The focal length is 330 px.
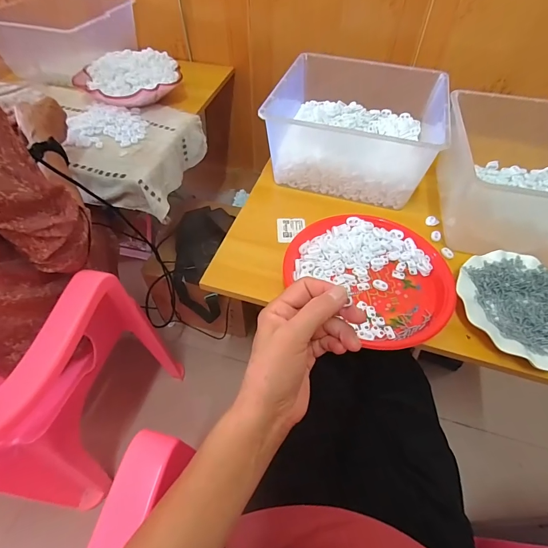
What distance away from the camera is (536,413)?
33.66 inches

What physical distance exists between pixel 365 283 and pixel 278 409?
0.976ft

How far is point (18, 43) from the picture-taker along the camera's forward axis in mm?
785

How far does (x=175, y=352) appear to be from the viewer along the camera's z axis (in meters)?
0.970

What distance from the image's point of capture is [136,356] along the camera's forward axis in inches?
37.83

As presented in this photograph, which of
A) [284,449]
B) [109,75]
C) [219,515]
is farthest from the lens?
[109,75]

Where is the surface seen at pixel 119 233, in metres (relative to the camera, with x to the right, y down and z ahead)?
(-0.527, -0.139, 1.139)

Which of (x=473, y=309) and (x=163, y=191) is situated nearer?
(x=473, y=309)

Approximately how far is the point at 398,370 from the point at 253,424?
30.8 centimetres

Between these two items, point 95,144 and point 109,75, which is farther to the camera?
point 109,75

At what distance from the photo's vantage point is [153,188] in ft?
2.197

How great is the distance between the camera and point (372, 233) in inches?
21.38

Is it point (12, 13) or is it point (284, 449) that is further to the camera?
point (12, 13)

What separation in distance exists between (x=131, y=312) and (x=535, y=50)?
1075 millimetres

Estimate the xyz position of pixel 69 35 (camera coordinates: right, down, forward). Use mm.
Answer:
(-473, -553, 774)

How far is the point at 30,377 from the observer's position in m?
0.428

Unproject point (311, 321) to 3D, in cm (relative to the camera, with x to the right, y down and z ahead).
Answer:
(2.8, 3.6, 25.3)

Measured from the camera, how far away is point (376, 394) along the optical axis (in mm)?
456

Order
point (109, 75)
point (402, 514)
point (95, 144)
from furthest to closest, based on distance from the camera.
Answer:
point (109, 75), point (95, 144), point (402, 514)

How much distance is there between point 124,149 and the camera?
70.1 cm

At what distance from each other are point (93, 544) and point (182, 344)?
0.655 m

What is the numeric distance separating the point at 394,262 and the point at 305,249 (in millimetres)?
143

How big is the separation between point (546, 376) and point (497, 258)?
180mm
